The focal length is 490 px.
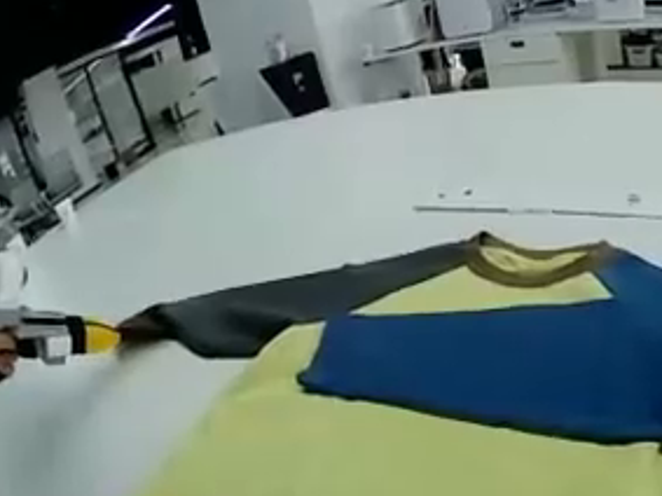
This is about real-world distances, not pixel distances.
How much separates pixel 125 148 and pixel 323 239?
5847 millimetres

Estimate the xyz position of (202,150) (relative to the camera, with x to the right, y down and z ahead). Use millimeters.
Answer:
(-445, -325, 1617)

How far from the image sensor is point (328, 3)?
104.79 inches

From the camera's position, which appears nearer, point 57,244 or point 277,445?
point 277,445

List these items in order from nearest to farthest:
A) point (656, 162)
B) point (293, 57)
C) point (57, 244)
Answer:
point (656, 162)
point (57, 244)
point (293, 57)

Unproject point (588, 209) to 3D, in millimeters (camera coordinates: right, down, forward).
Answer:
(263, -44, 460)

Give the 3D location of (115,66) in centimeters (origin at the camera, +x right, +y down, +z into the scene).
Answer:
(-276.9, -220.5, 542.5)

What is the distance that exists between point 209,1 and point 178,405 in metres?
3.12

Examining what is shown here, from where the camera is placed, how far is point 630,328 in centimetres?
29.0

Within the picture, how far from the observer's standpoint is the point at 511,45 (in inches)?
84.23

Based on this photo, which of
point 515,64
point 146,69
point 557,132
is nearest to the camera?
point 557,132

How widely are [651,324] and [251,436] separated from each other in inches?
11.85

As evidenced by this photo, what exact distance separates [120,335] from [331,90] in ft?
8.15

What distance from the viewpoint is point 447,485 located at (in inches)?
9.82

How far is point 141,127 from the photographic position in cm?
571.1

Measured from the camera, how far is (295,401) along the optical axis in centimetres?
36.3

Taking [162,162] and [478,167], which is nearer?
[478,167]

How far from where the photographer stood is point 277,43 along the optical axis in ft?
9.10

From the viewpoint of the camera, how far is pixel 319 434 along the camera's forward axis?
32.5cm

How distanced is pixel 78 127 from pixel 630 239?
619.9 centimetres

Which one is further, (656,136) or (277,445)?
(656,136)

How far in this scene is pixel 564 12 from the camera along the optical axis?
7.965 ft

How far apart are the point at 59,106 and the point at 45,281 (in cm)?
526.6
